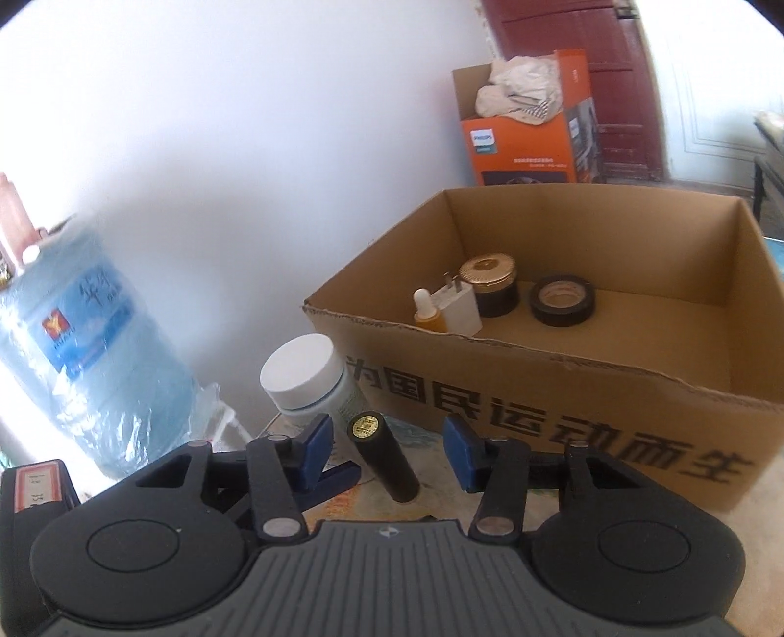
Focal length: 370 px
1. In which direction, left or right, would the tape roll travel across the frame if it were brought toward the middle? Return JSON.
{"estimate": "left"}
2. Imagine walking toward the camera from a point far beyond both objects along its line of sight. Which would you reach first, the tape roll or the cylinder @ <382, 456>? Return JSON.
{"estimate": "the tape roll"}
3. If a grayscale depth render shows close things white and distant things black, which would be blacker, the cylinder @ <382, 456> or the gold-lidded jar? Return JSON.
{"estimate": "the gold-lidded jar"}
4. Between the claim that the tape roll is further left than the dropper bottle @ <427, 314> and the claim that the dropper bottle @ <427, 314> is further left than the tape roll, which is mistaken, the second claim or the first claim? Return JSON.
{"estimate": "the first claim"}
